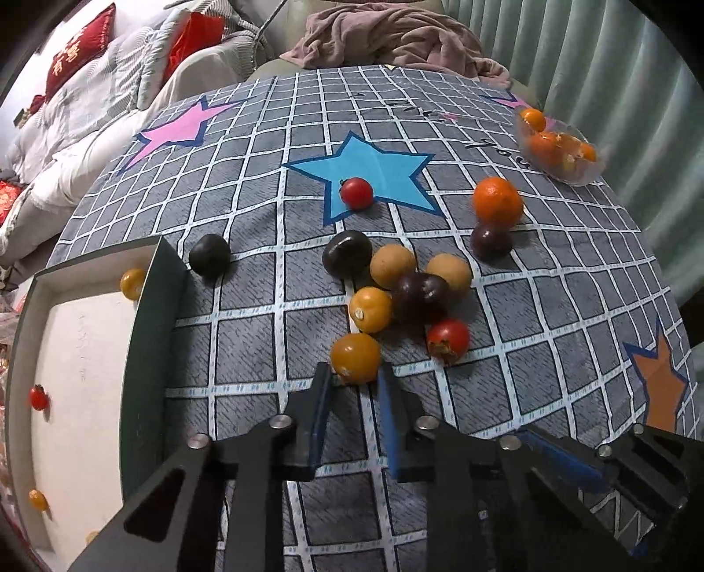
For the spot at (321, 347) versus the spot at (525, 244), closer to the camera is the spot at (321, 347).
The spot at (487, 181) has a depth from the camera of 16 centimetres.
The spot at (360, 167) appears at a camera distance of 20 centimetres.
